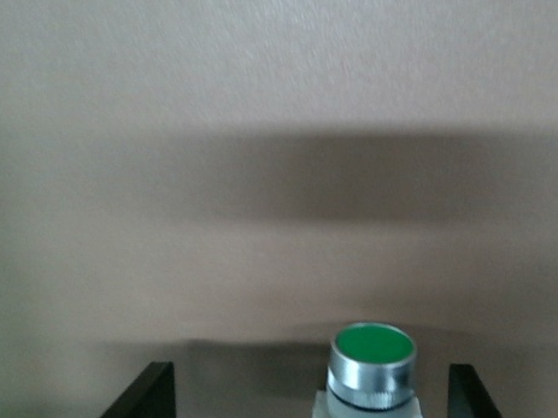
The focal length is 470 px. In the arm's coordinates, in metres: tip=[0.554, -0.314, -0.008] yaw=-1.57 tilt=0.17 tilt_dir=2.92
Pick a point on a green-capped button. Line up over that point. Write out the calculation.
Green-capped button: at (369, 386)
Where the gripper would land: (313, 374)
Error right in the picture ≈ 0.019 m
Error up in the picture ≈ 0.015 m, ignoring height (the point only appears below the landing spot because of the viewpoint)
Picture right, in the arm's axes = (cos(yaw), sin(yaw)) = (cos(-1.57), sin(-1.57)) = (0.001, -1.000)
Picture up, in the arm's axes = (-sin(yaw), cos(yaw)) = (1.000, 0.001)
Move = error right × picture right + error up × picture up = 0.019 × (0.001, -1.000) + 0.015 × (1.000, 0.001) = (0.015, -0.019) m
Target = tip + move = (0.554, -0.314) + (0.015, -0.019) = (0.569, -0.333) m
Length of the move = √(0.015² + (-0.019)²) = 0.024 m
Lined up already (within 0.02 m)? 0.024 ≥ 0.02, so no
